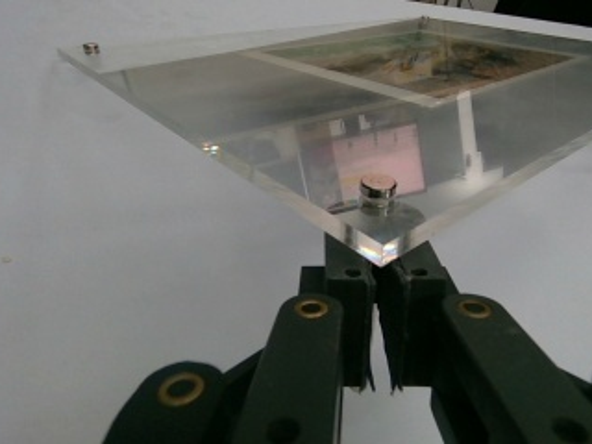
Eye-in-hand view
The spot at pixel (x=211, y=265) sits 16.9 cm from the camera.
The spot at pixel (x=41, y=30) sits 26.3 cm from the camera.
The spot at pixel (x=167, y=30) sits 29.5 cm from the camera.
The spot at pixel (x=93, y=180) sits 18.9 cm from the camera.
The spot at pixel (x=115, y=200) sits 18.3 cm from the camera.
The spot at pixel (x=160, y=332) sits 14.7 cm from the camera.
